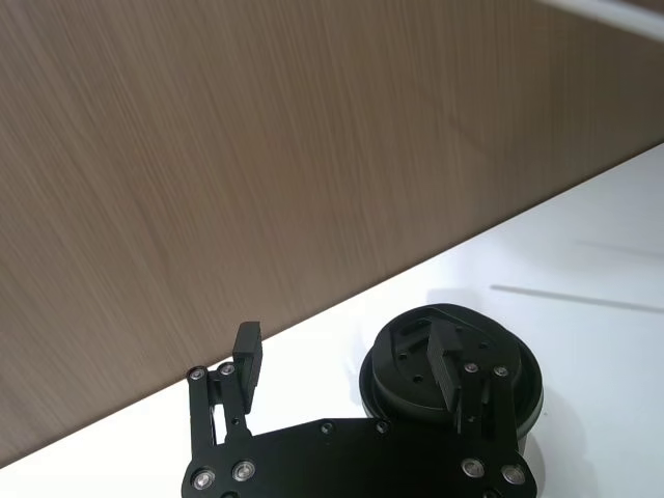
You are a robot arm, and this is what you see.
How much extra distance from the camera does pixel (604, 146) have compared with pixel (164, 209) (millimetres)?
Answer: 221 mm
How far is it from pixel (156, 405) over to the cup @ (405, 359) (millimetres)? Not visible? Then just say "NOT_FOUND".
Answer: 287 mm
